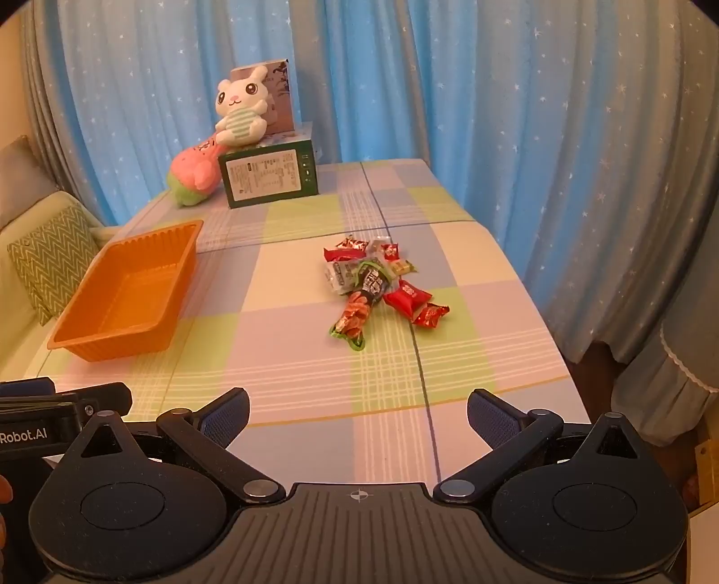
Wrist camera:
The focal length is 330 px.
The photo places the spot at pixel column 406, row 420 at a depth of 30 centimeters.
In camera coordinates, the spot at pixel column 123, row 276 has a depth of 52 centimeters.
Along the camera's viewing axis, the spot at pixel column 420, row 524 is 5 centimeters out.
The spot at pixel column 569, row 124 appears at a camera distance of 72 centimeters.
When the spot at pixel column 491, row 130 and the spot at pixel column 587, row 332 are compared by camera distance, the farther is the spot at pixel column 587, row 332.
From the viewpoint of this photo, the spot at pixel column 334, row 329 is 37 centimeters away.
